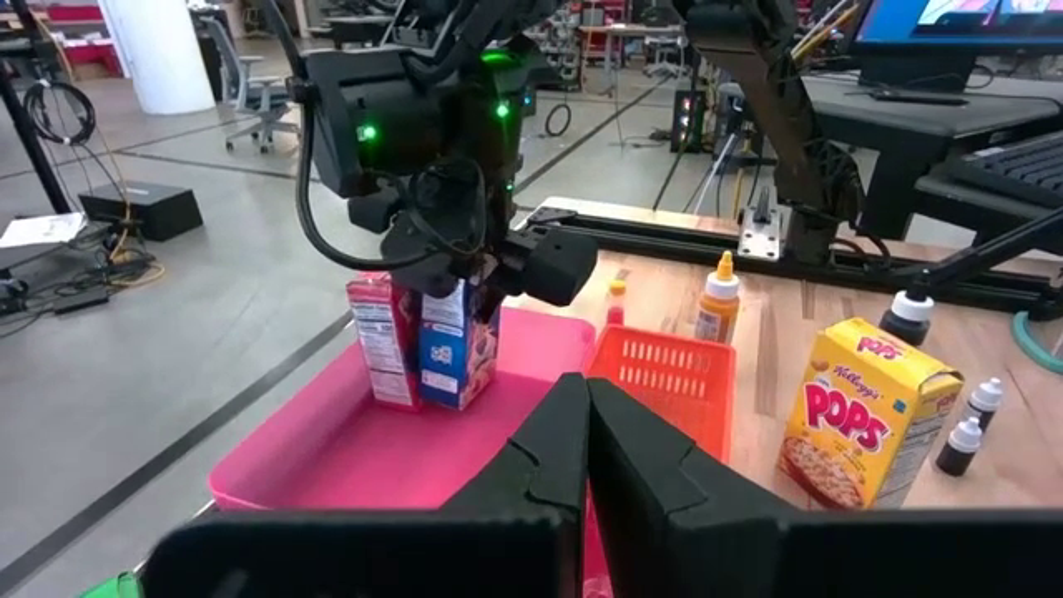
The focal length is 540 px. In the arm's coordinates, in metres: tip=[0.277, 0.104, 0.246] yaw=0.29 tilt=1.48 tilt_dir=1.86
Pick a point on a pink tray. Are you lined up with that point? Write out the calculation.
Pink tray: pixel (316, 457)
Where the gripper would land, going straight down: below the image
Error right in the image: about -0.182 m
Error up in the image: about 0.230 m
Image right, in the arm's axes = (cos(yaw), sin(yaw)) = (cos(0.29), sin(0.29)) = (0.958, 0.286)
Image up, in the arm's axes = (-sin(yaw), cos(yaw)) = (-0.286, 0.958)
Move = error right * image right + error up * image up = -0.182 * (0.958, 0.286) + 0.230 * (-0.286, 0.958) = (-0.240, 0.168) m
Goal = tip + move = (0.277, 0.104) + (-0.240, 0.168) = (0.037, 0.272) m
Distance to move = sqrt((-0.240)^2 + 0.168^2) = 0.293 m
Lined up (within 0.02 m)? 0.293 >= 0.02, so no
